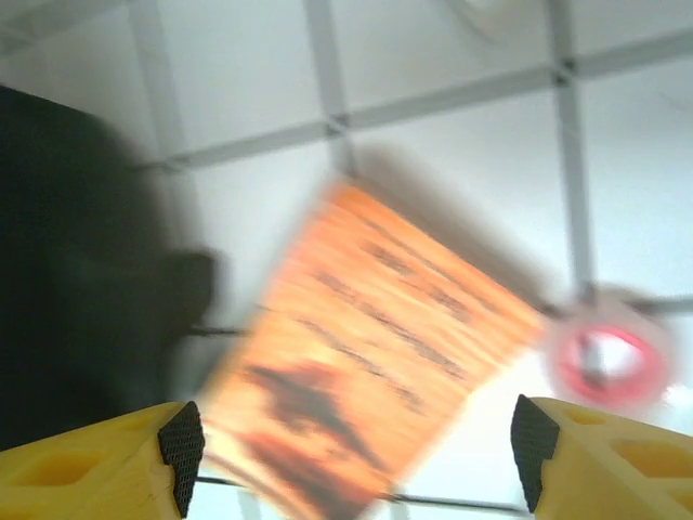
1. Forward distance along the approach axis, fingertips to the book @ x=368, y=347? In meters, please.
Around 0.091 m forward.
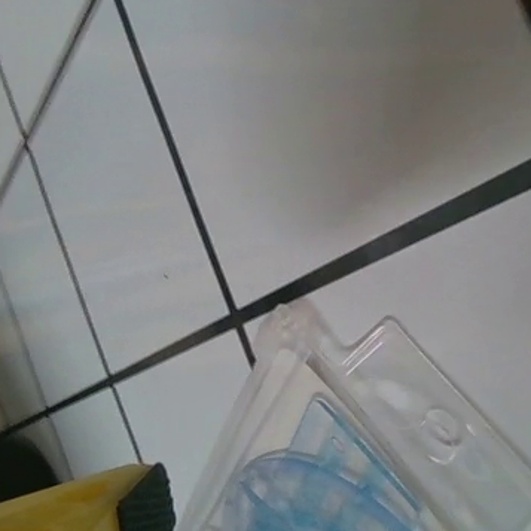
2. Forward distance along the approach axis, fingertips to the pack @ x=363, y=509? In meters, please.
Around 0.025 m forward.
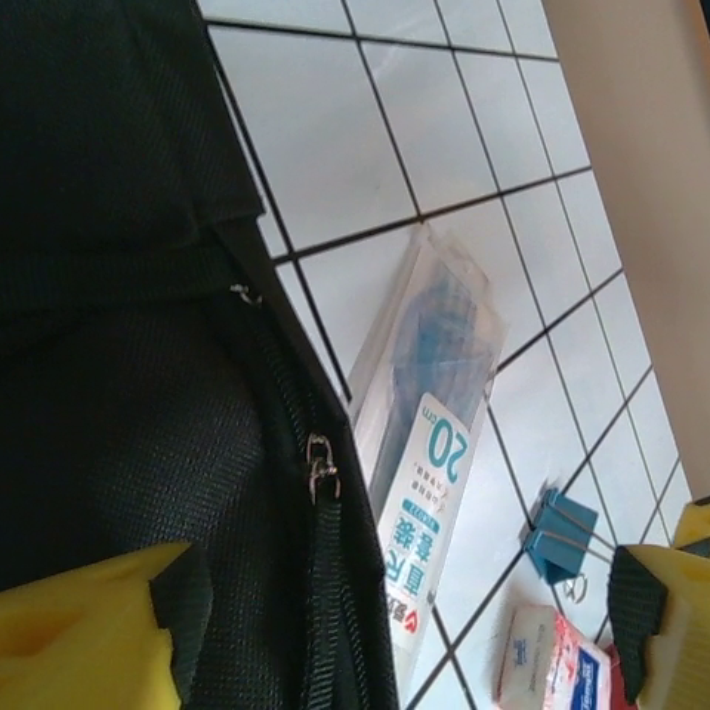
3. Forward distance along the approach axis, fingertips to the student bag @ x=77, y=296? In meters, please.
Around 0.048 m forward.
